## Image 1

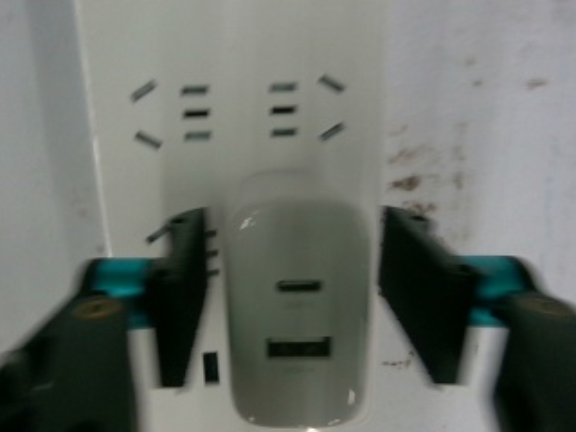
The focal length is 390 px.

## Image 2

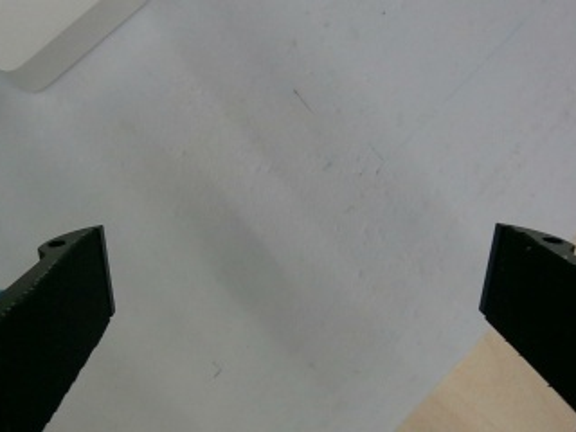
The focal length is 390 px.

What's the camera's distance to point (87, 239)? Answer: 8.4 cm
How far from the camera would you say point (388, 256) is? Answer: 23.4 cm
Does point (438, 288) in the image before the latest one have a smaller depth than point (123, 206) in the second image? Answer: yes
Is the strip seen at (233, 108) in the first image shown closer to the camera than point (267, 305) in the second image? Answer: yes
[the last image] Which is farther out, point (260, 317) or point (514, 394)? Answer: point (514, 394)
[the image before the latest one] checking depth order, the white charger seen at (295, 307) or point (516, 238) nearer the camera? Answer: the white charger seen at (295, 307)
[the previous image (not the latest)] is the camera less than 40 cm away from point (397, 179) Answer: yes
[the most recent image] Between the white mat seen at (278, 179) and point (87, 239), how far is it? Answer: 14.1 cm
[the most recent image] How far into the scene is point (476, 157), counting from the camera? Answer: 24.6 cm
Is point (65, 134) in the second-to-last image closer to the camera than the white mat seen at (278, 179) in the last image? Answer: yes
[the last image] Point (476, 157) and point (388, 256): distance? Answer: 8.2 cm
